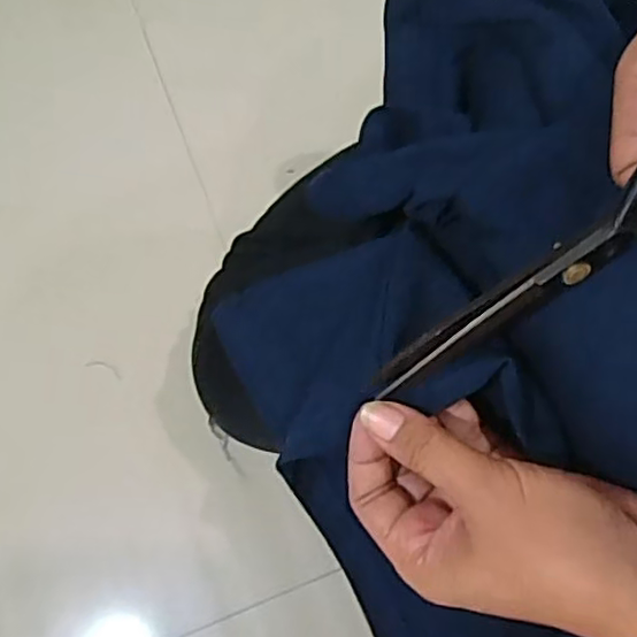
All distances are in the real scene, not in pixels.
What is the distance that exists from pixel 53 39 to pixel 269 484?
0.431m

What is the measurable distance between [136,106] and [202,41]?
0.273ft

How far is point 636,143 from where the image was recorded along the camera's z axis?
28.8 cm

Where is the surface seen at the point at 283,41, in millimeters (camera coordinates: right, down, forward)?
(-29, -244, 632)

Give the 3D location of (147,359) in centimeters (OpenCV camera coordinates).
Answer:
(-13.0, 3.1, 57.1)

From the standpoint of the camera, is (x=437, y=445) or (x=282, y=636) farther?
(x=282, y=636)

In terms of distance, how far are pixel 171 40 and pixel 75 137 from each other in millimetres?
116

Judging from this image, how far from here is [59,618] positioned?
0.538m

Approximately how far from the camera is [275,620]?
0.517 metres

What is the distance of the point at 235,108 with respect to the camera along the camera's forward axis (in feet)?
2.015

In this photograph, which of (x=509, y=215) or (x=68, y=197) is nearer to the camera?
(x=509, y=215)

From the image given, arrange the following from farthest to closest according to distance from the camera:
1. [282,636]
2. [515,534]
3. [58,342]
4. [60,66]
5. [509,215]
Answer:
[60,66], [58,342], [282,636], [509,215], [515,534]

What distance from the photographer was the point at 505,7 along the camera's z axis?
0.360 metres

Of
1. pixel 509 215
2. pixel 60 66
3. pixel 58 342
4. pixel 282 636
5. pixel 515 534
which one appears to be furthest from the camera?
pixel 60 66

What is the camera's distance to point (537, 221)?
0.337 m

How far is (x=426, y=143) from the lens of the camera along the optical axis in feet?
1.199

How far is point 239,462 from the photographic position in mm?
542

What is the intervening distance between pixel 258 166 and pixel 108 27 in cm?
18.5

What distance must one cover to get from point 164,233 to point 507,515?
1.284ft

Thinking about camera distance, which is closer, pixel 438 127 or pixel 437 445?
pixel 437 445

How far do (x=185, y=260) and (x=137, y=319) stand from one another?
2.33 inches

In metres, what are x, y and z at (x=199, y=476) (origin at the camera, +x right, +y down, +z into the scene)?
(-0.086, 0.117, 0.544)

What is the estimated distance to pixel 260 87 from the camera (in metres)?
0.620
